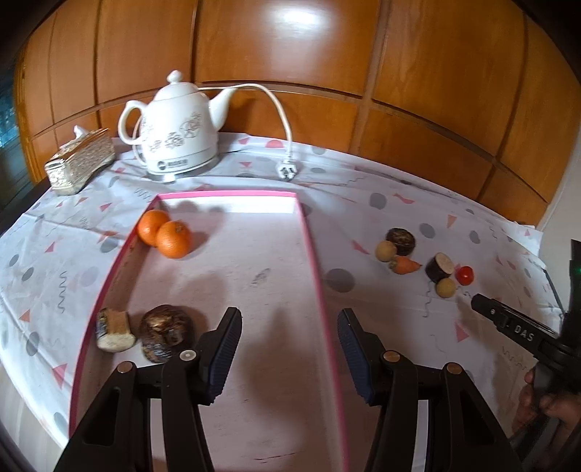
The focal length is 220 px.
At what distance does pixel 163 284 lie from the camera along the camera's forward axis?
0.187 meters

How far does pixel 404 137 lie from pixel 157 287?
0.512 metres

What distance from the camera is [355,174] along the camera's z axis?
0.406 metres

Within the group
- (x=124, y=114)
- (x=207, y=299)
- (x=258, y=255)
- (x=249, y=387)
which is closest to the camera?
(x=249, y=387)

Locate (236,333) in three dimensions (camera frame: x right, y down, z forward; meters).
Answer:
(-0.026, 0.040, 0.103)

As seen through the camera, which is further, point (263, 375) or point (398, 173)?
point (398, 173)

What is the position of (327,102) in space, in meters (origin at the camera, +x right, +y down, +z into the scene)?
(0.079, -0.304, 0.372)

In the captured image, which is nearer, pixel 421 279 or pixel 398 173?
pixel 421 279

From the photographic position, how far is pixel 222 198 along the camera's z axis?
0.871 feet

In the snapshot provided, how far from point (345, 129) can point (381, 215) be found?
0.218 metres

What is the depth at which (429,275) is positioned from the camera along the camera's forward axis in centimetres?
24.7

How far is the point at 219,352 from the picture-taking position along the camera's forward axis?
0.079m

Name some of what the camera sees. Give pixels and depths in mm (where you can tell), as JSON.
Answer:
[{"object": "tissue box", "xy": [78, 163]}, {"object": "dark round fruit", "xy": [164, 332], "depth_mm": 131}, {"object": "pink-rimmed tray", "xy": [307, 247], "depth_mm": 205}, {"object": "white electric kettle", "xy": [174, 127], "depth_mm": 277}]

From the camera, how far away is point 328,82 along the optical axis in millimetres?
341

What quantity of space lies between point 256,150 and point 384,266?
33.5 centimetres

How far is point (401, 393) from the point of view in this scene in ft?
0.174

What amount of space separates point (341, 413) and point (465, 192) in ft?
1.936

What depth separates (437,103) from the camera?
310 millimetres
